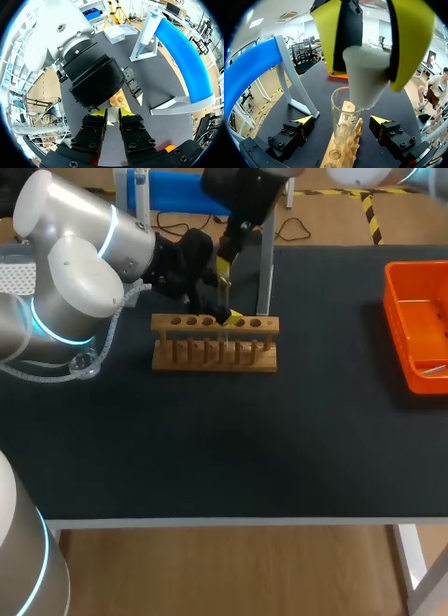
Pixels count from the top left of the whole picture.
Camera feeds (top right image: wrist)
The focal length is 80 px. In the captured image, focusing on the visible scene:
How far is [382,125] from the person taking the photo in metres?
0.062

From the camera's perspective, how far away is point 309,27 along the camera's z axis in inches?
171.60

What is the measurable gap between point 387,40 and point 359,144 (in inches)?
221.56

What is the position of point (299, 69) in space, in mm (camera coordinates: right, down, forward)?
(-689, -283, 1322)

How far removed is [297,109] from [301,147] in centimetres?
15.0

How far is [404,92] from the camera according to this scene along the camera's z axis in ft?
1.072

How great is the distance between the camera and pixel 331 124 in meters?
0.225

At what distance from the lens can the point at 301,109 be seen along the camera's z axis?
25.4cm

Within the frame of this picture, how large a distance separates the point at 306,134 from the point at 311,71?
1.631 ft

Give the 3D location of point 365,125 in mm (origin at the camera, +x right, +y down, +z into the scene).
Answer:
(95, 136, 213)

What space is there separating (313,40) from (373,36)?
407.3 centimetres

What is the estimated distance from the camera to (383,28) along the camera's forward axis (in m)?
3.228

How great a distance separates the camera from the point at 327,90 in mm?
356

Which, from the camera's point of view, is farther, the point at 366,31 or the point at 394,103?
the point at 366,31

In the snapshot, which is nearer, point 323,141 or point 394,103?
point 323,141

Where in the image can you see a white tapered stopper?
(366, 78)

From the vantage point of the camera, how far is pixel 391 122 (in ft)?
0.205

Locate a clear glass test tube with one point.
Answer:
[344, 118]

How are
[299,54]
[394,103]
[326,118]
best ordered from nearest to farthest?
[326,118], [394,103], [299,54]
